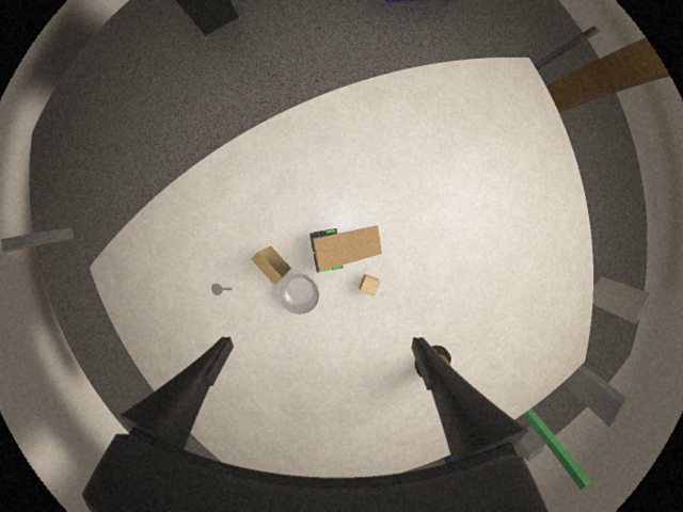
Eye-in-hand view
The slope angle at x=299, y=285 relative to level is 0 degrees.
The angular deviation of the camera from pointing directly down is 10 degrees.
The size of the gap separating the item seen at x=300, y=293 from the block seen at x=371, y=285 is 3.0 inches.
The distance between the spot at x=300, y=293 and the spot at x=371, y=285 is 5.6 inches.
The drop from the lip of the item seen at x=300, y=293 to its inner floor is 0.9 inches.
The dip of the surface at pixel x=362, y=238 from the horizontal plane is 30 degrees.
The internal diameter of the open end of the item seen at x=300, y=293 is 3.2 inches.
